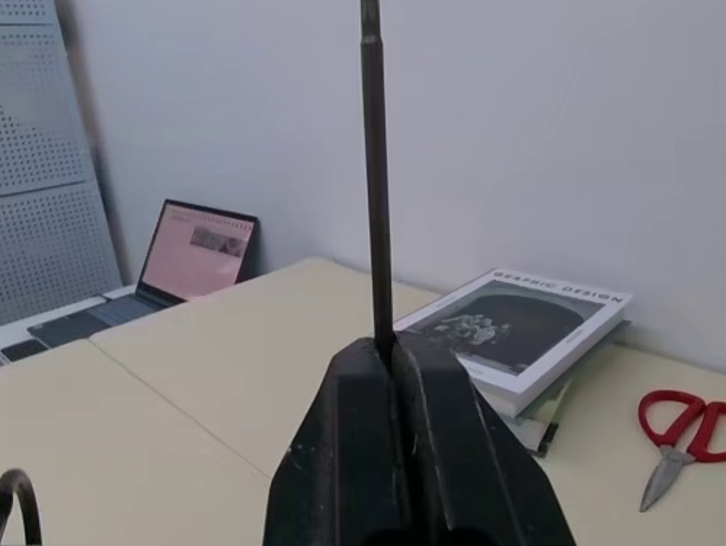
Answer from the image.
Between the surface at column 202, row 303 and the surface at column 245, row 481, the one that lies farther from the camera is the surface at column 202, row 303.
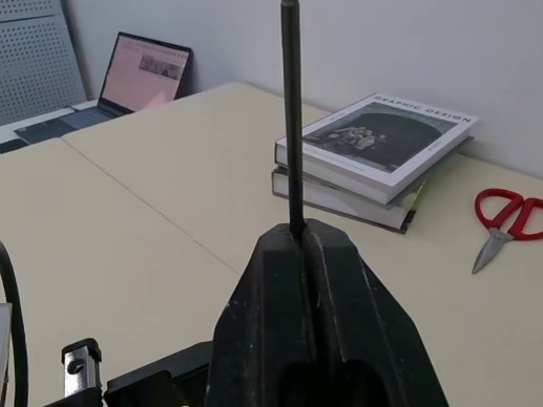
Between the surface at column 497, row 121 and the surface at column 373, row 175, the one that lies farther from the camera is the surface at column 497, row 121.
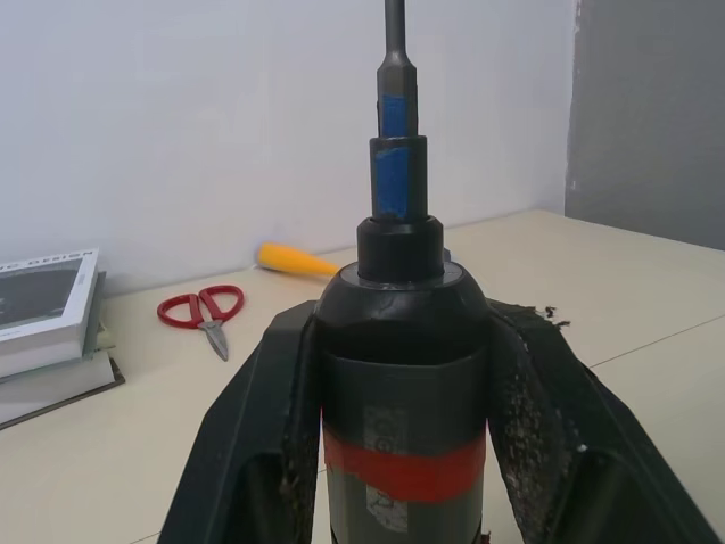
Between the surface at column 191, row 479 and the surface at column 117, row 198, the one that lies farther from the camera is the surface at column 117, row 198.
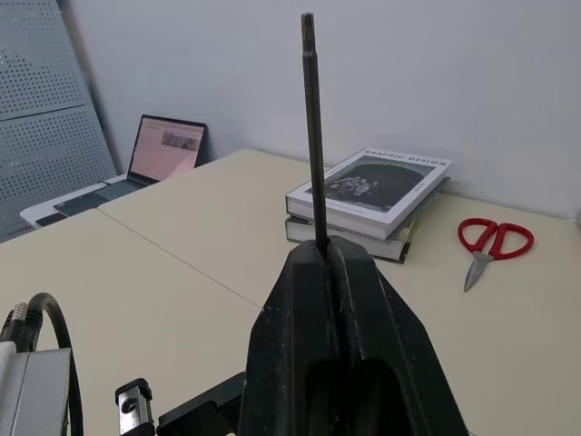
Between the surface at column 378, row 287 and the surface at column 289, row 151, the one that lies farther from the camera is the surface at column 289, row 151.
